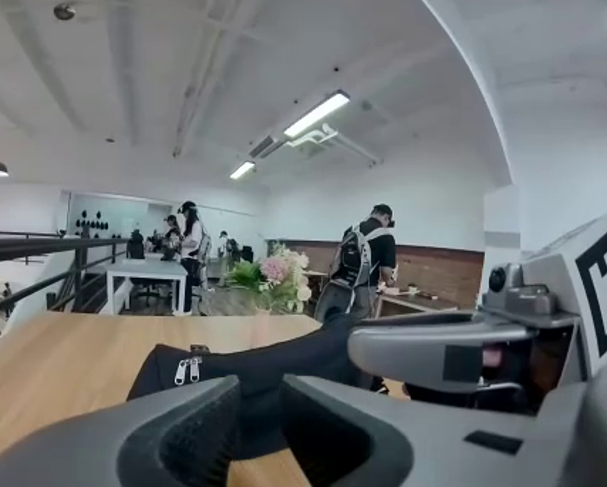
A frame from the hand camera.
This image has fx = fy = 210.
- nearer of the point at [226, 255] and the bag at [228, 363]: bag at [228, 363]
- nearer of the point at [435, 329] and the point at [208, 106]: point at [435, 329]
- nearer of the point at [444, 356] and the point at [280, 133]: point at [444, 356]
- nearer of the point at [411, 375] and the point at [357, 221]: point at [411, 375]
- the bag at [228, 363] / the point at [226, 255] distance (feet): 16.9
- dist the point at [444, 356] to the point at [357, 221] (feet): 12.9
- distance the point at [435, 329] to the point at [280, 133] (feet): 11.7
